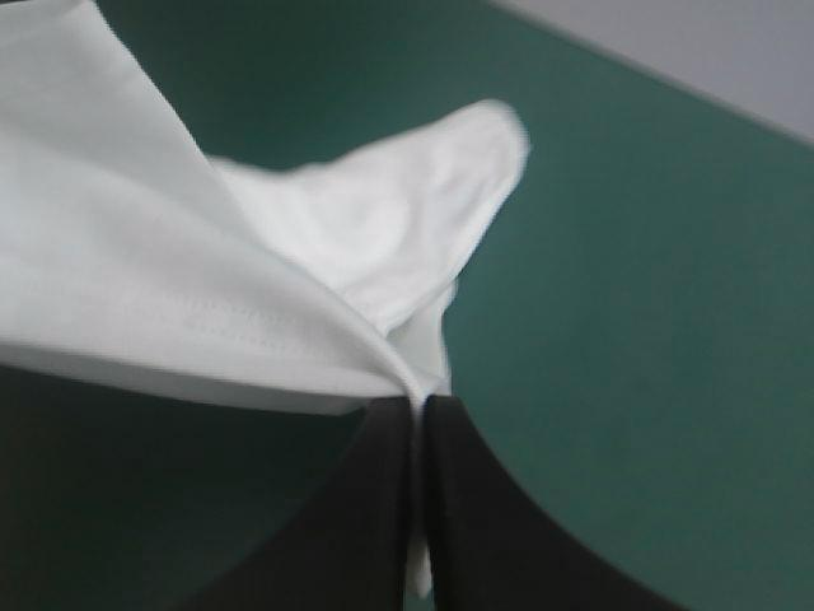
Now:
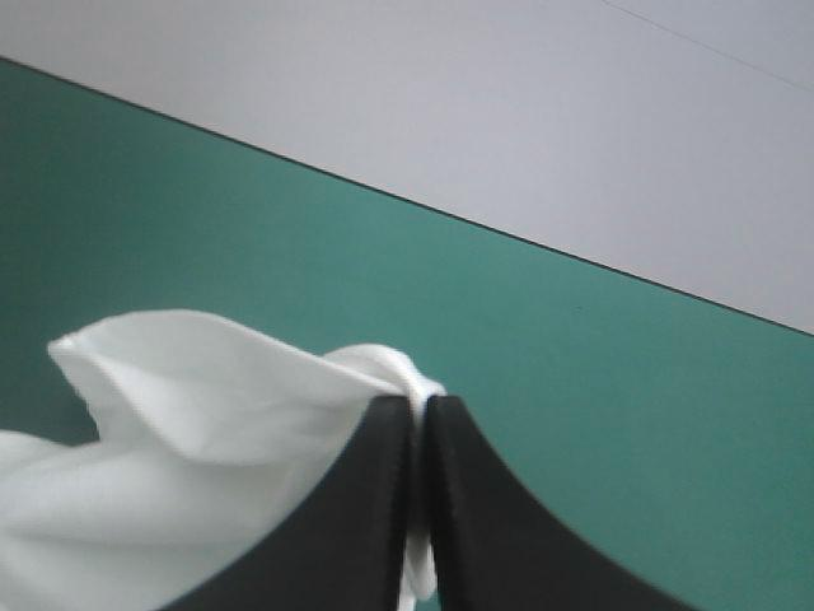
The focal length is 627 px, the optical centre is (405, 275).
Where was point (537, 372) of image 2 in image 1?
[705, 172]
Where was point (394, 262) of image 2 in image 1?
[617, 96]
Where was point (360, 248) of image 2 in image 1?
[595, 85]
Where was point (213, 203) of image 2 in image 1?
[511, 50]
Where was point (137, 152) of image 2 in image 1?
[472, 19]
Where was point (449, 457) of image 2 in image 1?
on the gripper
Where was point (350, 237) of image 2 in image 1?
[590, 78]
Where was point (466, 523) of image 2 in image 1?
on the gripper
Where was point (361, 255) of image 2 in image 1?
[596, 89]
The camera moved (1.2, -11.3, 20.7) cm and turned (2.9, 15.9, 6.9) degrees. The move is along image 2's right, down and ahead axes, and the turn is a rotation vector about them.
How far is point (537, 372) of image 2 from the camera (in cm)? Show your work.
In image 1: (705, 172)
Lens distortion: small
Without the rotation = (705, 172) rotated by (-2.9, -15.9, -6.9) degrees = (500, 189)
Shift in y = 189 - 372 = -183 px
Pixels from centre = 189 - 275 = -86 px
Depth = (focal length × move down - pixels from centre × move ahead) / shift = (627 × (-11.3) - (-86) × 20.7) / (-183) = (-7085.1 - (-1780.2)) / (-183) = -5304.9 / (-183) = 29.0 cm
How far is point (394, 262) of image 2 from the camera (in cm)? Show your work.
In image 1: (617, 96)
Lens distortion: small
Without the rotation = (617, 96) rotated by (-2.9, -15.9, -6.9) degrees = (415, 125)
Shift in y = 125 - 262 = -137 px
Pixels from centre = 125 - 275 = -150 px
Depth = (focal length × move down - pixels from centre × move ahead) / shift = (627 × (-11.3) - (-150) × 20.7) / (-137) = (-7085.1 - (-3105)) / (-137) = -3980.1 / (-137) = 29.1 cm
